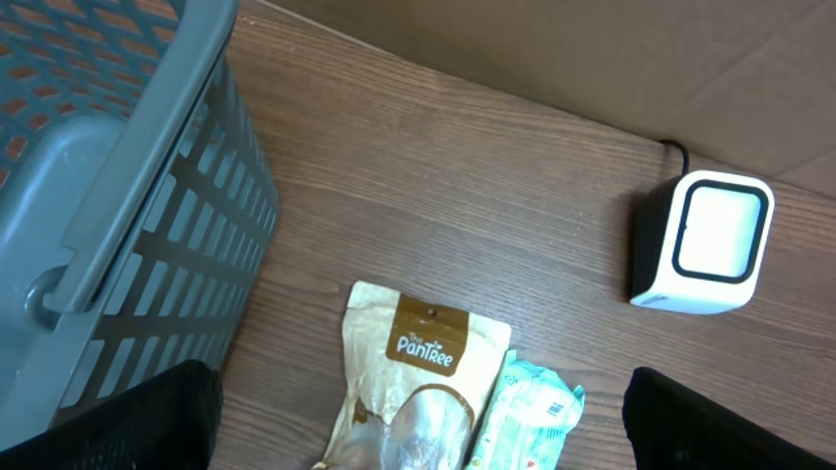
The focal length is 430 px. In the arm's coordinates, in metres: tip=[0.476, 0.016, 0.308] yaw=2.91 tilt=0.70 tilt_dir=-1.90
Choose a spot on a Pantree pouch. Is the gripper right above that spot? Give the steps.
Pantree pouch: at (425, 347)
Going straight down, the gripper lands at: (389, 353)
Offset right in the picture: about 0.031 m
Offset up in the picture: about 0.005 m
Picture right, in the arm's axes = (cos(yaw), sin(yaw)) = (cos(2.91), sin(2.91)) = (-0.973, 0.230)
Picture up, in the arm's axes = (-sin(yaw), cos(yaw)) = (-0.230, -0.973)
Move = offset right * picture right + offset up * picture up = 0.031 * (-0.973, 0.230) + 0.005 * (-0.230, -0.973) = (-0.031, 0.002) m
New position = tip + move = (0.476, 0.016) + (-0.031, 0.002) = (0.445, 0.018) m
Distance to move = sqrt((-0.031)^2 + 0.002^2) = 0.031 m
Lined up (within 0.02 m)? 0.031 >= 0.02, so no
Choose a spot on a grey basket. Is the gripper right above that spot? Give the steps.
Grey basket: at (140, 204)
Going straight down, the gripper lands at: (389, 353)
Offset right in the picture: about -0.096 m
Offset up in the picture: about 0.057 m
Picture right, in the arm's axes = (cos(yaw), sin(yaw)) = (cos(2.91), sin(2.91)) = (-0.973, 0.230)
Picture up, in the arm's axes = (-sin(yaw), cos(yaw)) = (-0.230, -0.973)
Move = offset right * picture right + offset up * picture up = -0.096 * (-0.973, 0.230) + 0.057 * (-0.230, -0.973) = (0.080, -0.078) m
New position = tip + move = (0.476, 0.016) + (0.080, -0.078) = (0.556, -0.062) m
Distance to move = sqrt(0.080^2 + (-0.078)^2) = 0.112 m
Lined up (within 0.02 m)? 0.112 >= 0.02, so no
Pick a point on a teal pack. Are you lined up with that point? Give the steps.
Teal pack: at (536, 409)
Going straight down, the gripper lands at: (389, 353)
Offset right in the picture: about 0.131 m
Offset up in the picture: about -0.047 m
Picture right, in the arm's axes = (cos(yaw), sin(yaw)) = (cos(2.91), sin(2.91)) = (-0.973, 0.230)
Picture up, in the arm's axes = (-sin(yaw), cos(yaw)) = (-0.230, -0.973)
Move = offset right * picture right + offset up * picture up = 0.131 * (-0.973, 0.230) + (-0.047) * (-0.230, -0.973) = (-0.117, 0.076) m
New position = tip + move = (0.476, 0.016) + (-0.117, 0.076) = (0.359, 0.092) m
Distance to move = sqrt((-0.117)^2 + 0.076^2) = 0.140 m
Lined up (within 0.02 m)? 0.140 >= 0.02, so no
